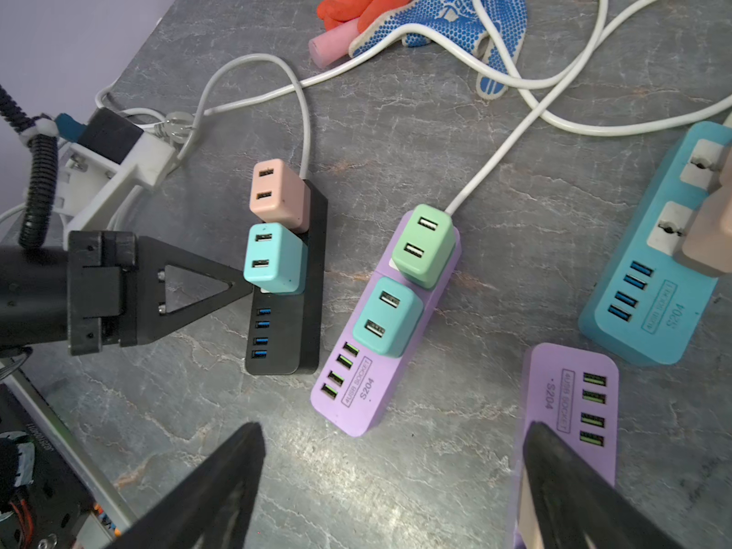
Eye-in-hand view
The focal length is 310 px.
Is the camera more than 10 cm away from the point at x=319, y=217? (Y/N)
Y
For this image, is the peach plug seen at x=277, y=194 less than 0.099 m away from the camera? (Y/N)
N
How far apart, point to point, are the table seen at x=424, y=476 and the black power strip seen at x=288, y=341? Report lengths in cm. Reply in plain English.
Between the table seen at x=424, y=476 and the black power strip seen at x=288, y=341, the distance is 13.6 cm.
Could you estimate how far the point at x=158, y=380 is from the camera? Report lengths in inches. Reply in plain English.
The point at x=158, y=380 appears at a camera distance of 12.6 in.
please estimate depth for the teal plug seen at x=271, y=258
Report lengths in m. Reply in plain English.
The depth of the teal plug seen at x=271, y=258 is 0.219 m.
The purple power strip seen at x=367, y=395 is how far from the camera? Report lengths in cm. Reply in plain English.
The purple power strip seen at x=367, y=395 appears at a camera distance of 21.9 cm.
